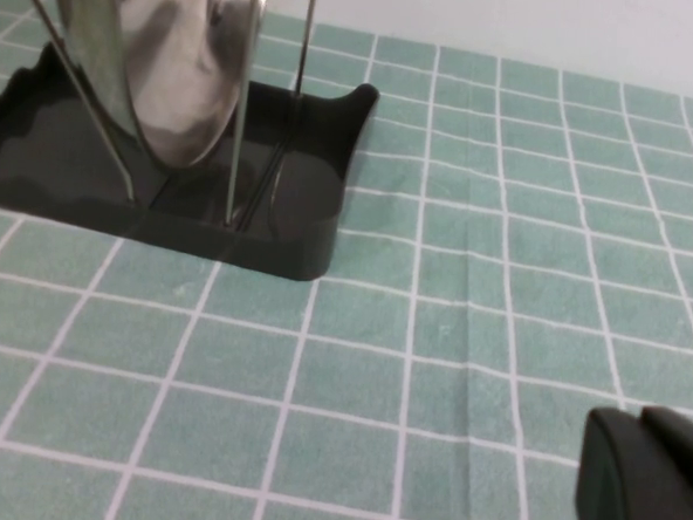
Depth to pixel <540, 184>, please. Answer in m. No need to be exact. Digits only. 0.43
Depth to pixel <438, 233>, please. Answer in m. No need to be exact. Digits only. 0.38
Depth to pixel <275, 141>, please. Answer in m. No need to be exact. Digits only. 0.42
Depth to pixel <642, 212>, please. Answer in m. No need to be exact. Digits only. 0.43
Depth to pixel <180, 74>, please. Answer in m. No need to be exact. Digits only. 0.35
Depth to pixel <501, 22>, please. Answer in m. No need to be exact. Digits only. 0.53
